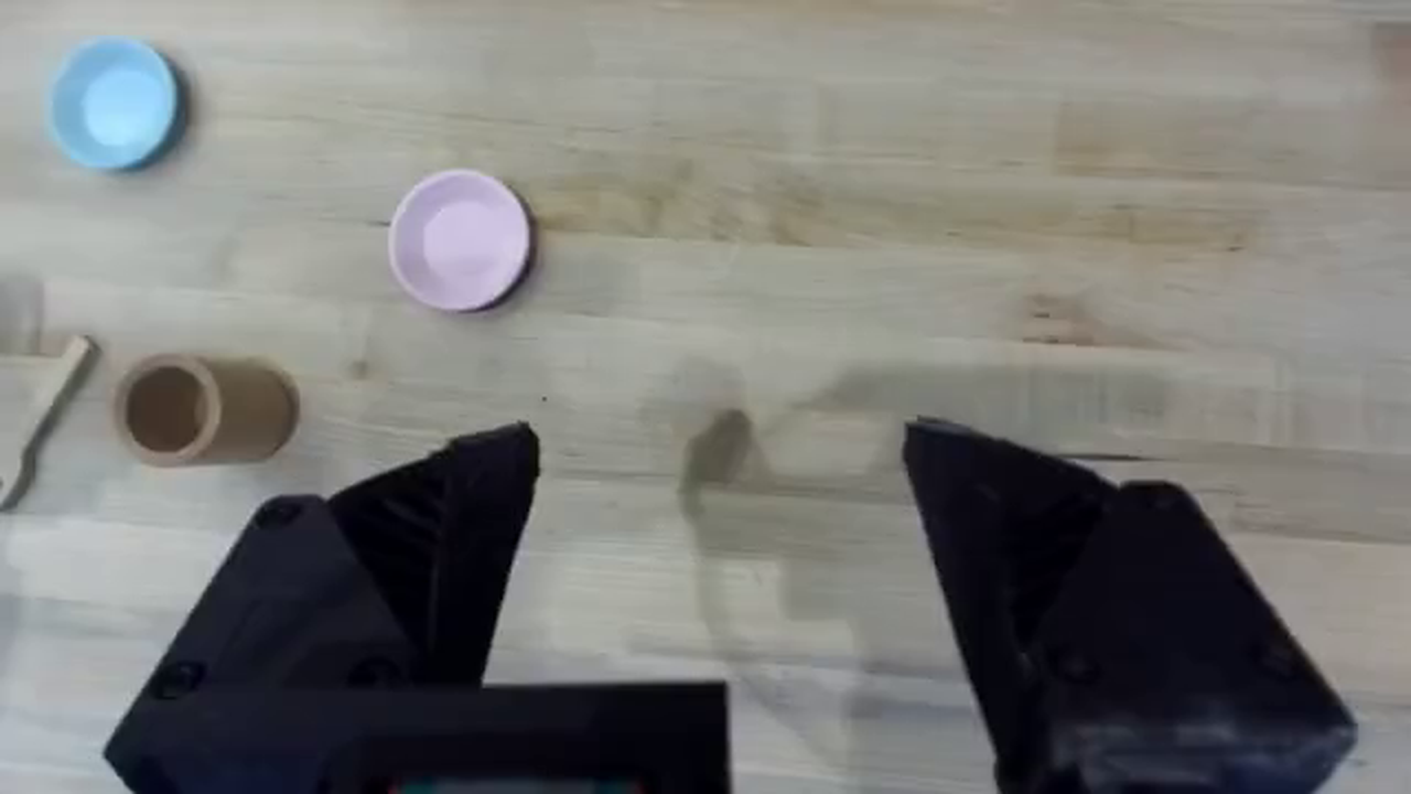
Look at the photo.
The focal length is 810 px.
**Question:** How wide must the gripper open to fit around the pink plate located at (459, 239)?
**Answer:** 82 mm.

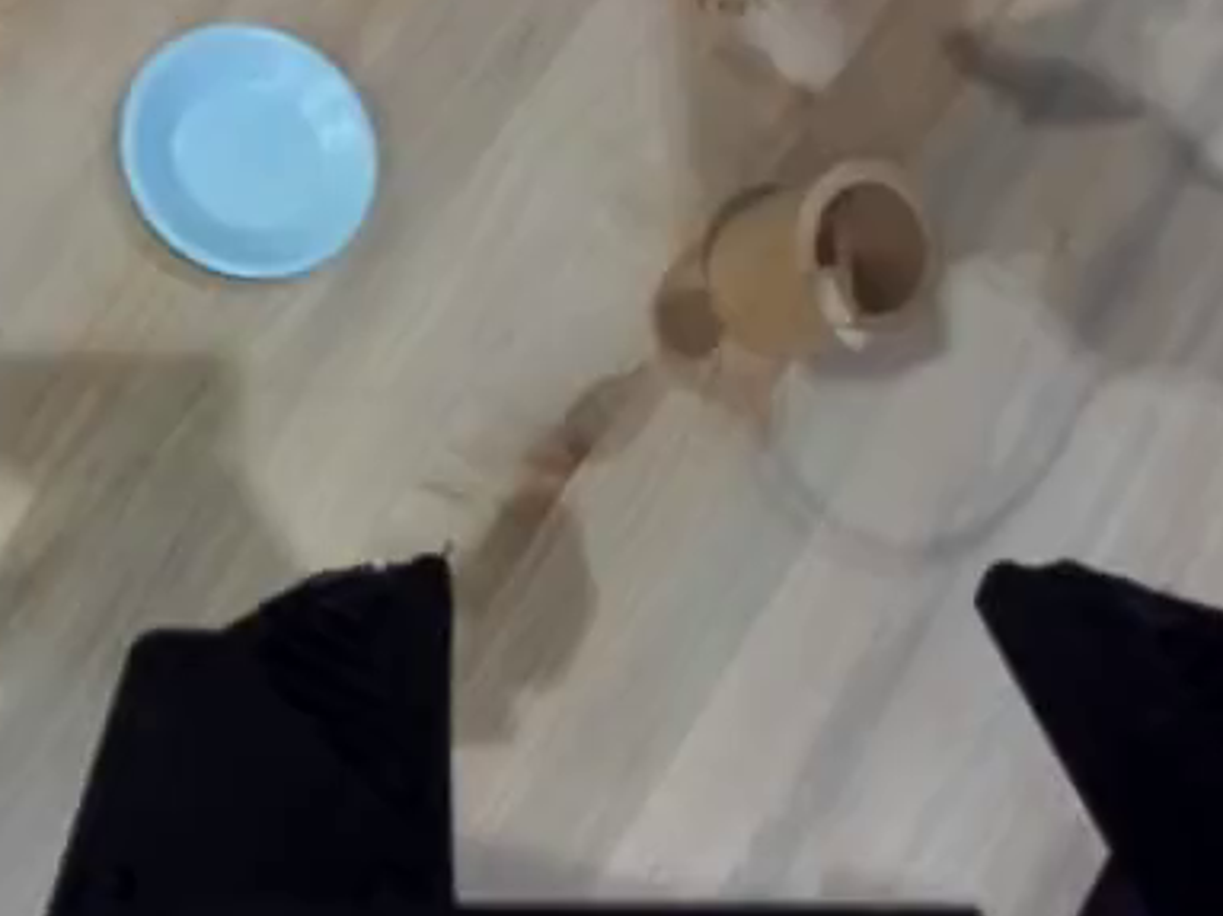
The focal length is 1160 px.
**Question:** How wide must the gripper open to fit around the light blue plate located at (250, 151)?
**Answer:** 81 mm.

